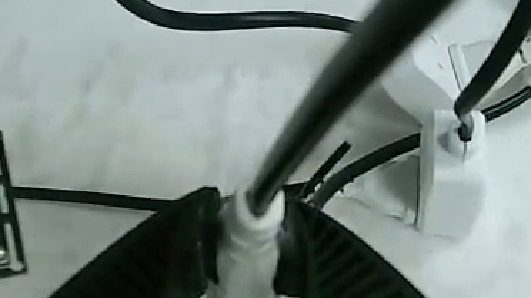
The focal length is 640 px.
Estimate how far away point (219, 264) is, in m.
0.12
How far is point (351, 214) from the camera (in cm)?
24.9
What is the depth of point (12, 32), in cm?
31.9
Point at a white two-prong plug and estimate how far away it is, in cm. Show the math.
Location: (240, 280)
Edge pixels: (216, 258), (277, 261)
Size in the image = sqrt((277 - 216)^2 + (261 - 258)^2) = 61 px
Real size: about 1.2 cm
Distance = focal length * real size / size in the image = 640 * 1.2 / 61 = 12.6 cm
